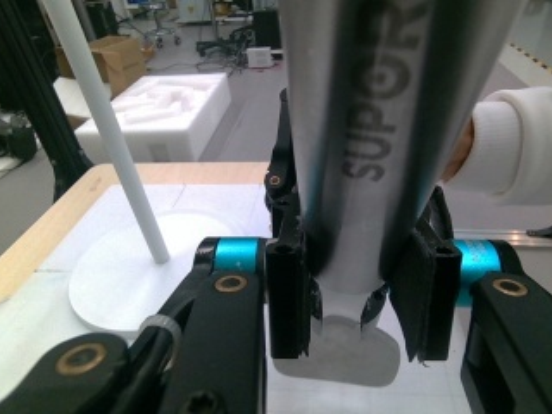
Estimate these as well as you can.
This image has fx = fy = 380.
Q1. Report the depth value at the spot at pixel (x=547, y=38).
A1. 3.263 m

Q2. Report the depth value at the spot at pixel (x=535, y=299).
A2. 0.062 m

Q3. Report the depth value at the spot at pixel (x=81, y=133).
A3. 1.907 m

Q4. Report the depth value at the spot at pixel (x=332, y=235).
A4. 0.080 m

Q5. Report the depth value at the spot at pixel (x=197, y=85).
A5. 2.382 m

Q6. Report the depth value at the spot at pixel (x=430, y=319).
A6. 0.078 m

